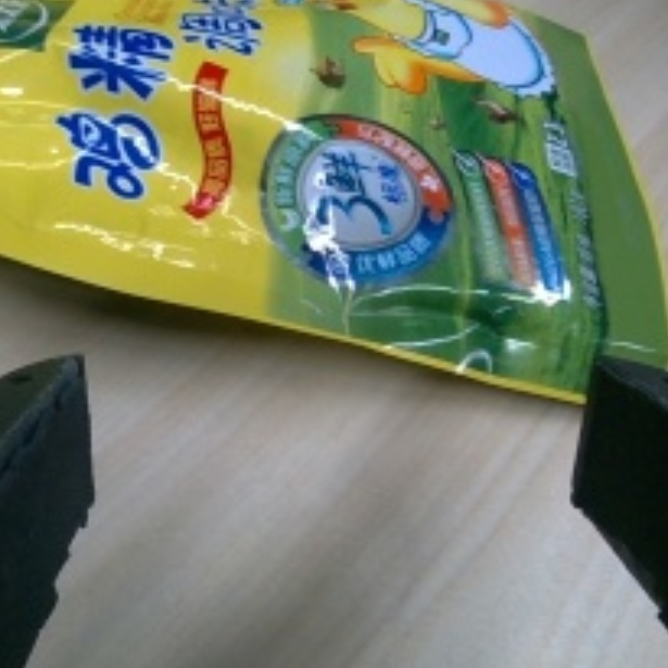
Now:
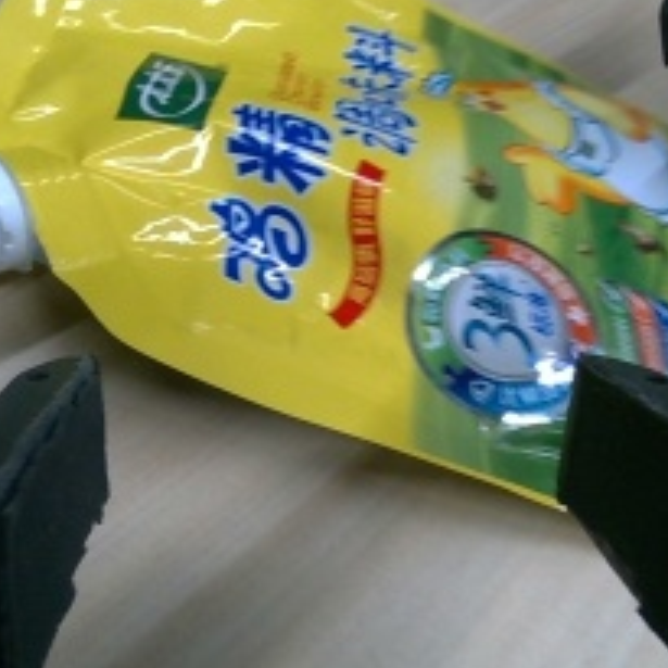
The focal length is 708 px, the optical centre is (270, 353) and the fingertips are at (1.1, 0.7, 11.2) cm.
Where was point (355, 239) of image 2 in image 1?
[203, 135]
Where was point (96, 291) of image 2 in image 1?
out of view
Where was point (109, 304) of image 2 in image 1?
out of view
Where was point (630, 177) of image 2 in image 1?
[485, 58]
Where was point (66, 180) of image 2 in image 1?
out of view
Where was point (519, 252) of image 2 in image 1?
[369, 131]
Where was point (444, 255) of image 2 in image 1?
[292, 140]
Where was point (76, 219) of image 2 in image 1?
out of view
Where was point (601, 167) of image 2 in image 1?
[455, 51]
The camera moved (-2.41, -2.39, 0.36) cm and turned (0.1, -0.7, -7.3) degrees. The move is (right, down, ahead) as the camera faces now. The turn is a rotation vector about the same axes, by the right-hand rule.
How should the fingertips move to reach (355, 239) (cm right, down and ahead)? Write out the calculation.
Same point in image 1: (203, 135)
Lens distortion: small
Corrected for the turn = (203, 135) rotated by (-0.1, 0.7, 7.3) degrees = (240, 130)
Disparity in x = 240 - 355 = -115 px
Pixels from centre = 240 - 270 = -30 px
Depth = (focal length × move right - pixels from centre × move ahead) / disparity = (708 × (-2.41) - (-30) × 0.36) / (-115) = (-1706.28 - (-10.8)) / (-115) = -1695.48 / (-115) = 14.7 cm
Right of the camera = (x - centre x) × depth / focal length = (355 - 270) × 14.7 / 708 = 1.8 cm
Down from the camera = (y - centre y) × depth / focal length = (239 - 353) × 14.7 / 708 = -2.4 cm
Offset = (right, down, depth) - fingertips = (1.8, -2.4, 14.7) - (1.1, 0.7, 11.2) = (0.7, -3.1, 3.5) cm
Would the fingertips close on that exact spot? no
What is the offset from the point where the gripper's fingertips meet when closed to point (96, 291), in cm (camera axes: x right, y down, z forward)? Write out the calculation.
Same point in image 1: out of view, so can't triangulate
Depth by eye ≈ 13.1 cm
Right of the camera = (x - centre x) × depth / focal length = (96 - 270) × 13.1 / 708 = -3.2 cm
Down from the camera = (y - centre y) × depth / focal length = (291 - 353) × 13.1 / 708 = -1.1 cm
Offset = (right, down, depth) - fingertips = (-3.2, -1.1, 13.1) - (1.1, 0.7, 11.2) = (-4.3, -1.8, 1.9) cm
Would the fingertips close on that exact spot? no
